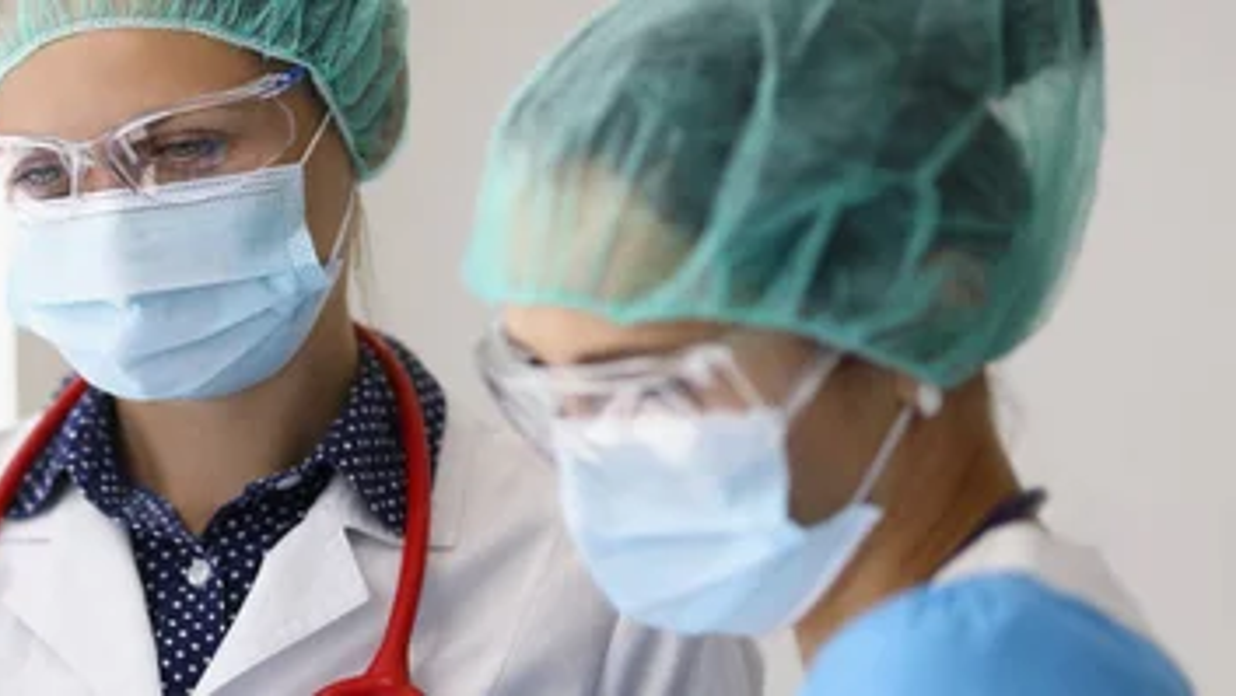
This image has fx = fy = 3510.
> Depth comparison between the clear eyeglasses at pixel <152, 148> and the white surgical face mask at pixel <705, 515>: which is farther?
The clear eyeglasses.
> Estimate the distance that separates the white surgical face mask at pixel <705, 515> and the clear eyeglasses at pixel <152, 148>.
0.36 m.
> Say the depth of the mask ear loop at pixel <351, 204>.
1.59 m.
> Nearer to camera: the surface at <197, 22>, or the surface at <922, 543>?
The surface at <922, 543>.
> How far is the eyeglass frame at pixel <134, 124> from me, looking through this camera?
1.51 m.
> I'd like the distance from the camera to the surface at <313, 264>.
1.54 m.
